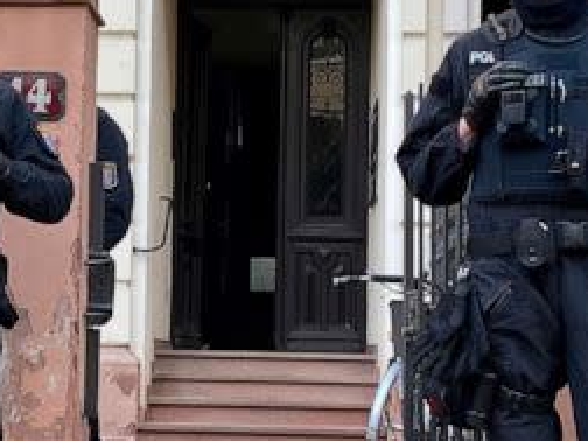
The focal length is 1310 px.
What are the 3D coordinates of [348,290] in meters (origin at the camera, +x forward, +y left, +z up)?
(10.95, -0.45, -0.58)

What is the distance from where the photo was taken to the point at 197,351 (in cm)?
1026

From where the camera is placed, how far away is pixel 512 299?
3.76 meters

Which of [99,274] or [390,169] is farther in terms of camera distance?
[390,169]

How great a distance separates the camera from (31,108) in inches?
191

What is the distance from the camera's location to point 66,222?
4.84 m

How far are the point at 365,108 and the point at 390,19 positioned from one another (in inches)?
52.5

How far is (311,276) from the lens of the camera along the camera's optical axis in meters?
11.0

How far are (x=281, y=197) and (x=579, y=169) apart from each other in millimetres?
7372

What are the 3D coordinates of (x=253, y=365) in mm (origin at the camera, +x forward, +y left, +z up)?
(9891, 309, -1090)

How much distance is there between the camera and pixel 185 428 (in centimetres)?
920

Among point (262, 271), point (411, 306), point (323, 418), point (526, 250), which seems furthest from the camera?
point (262, 271)

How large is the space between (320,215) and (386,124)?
158 cm

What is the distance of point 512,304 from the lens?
12.3ft

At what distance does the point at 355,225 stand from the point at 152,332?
7.08 feet

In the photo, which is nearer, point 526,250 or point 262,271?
point 526,250

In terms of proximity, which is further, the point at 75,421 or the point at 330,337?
the point at 330,337

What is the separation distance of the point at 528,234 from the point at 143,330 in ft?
19.5

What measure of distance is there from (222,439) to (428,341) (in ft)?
18.3

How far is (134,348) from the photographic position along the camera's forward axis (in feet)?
30.7

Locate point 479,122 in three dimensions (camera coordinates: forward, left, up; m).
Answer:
(3.84, -0.53, 0.28)

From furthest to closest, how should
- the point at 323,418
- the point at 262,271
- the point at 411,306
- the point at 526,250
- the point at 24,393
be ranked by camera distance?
the point at 262,271 → the point at 323,418 → the point at 411,306 → the point at 24,393 → the point at 526,250

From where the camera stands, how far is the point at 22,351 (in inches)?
189
